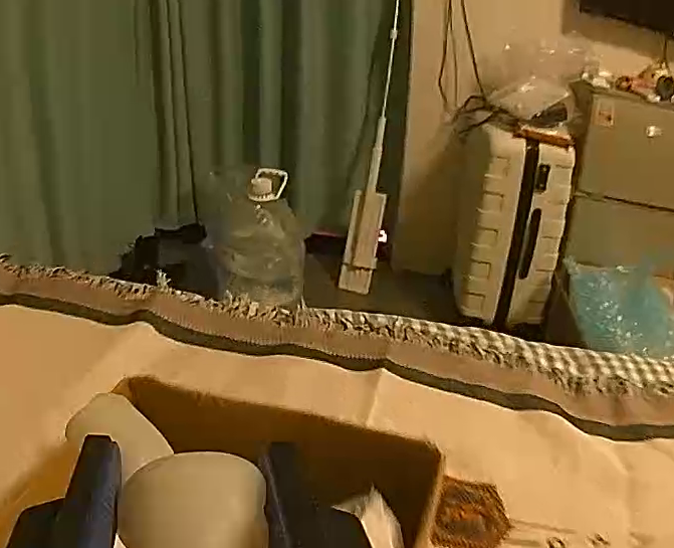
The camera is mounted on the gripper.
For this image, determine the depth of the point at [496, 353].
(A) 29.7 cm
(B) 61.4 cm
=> B
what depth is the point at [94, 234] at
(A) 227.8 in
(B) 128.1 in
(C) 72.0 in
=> C
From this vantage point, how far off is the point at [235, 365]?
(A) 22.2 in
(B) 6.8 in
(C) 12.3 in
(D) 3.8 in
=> A
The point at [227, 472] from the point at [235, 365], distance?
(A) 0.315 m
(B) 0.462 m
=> B
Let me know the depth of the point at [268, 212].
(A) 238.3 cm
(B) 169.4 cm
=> B
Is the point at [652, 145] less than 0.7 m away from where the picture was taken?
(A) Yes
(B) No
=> B
